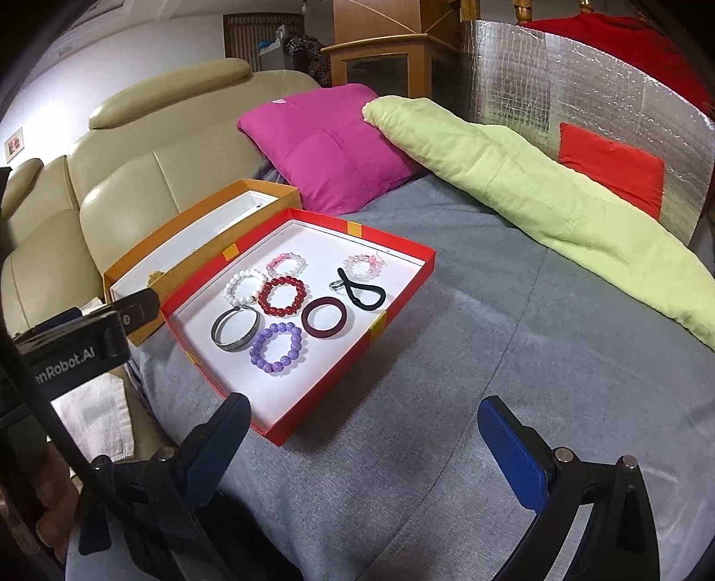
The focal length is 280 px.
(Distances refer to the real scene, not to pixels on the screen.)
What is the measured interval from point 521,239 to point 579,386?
0.272m

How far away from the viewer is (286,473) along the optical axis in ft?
0.609

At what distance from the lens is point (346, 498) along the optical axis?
169 millimetres

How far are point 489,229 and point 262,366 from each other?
39.1 cm

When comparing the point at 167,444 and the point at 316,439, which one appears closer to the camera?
the point at 316,439

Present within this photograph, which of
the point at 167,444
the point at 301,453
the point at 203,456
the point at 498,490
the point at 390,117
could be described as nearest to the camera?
the point at 203,456

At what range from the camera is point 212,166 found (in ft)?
1.591

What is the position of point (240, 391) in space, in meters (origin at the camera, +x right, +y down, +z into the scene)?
(-0.114, 0.072, 0.234)

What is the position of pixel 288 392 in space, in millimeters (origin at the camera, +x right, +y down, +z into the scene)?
(-64, 69, 228)

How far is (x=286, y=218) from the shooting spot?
0.422 meters

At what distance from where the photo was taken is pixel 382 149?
0.458m

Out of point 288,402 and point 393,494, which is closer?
point 393,494

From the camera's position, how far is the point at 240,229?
0.365 m

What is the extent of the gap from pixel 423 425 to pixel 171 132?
76.6 cm

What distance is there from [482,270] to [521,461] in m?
0.302

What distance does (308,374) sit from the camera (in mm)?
239

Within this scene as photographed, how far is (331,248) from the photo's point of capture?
36.9 cm
